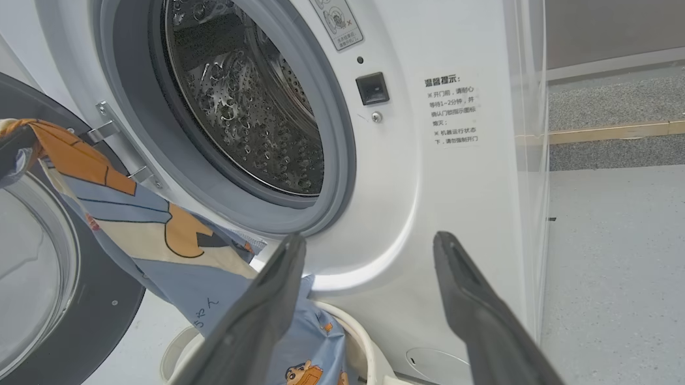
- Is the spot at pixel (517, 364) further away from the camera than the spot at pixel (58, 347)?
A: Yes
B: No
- B
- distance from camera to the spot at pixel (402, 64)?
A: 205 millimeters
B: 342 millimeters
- A
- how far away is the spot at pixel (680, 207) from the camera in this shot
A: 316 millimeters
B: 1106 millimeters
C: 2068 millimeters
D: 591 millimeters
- D
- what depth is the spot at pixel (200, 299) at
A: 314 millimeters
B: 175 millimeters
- A
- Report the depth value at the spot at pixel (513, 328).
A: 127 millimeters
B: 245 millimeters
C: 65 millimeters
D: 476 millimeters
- C
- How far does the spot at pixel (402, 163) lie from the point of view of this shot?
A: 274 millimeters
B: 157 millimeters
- A
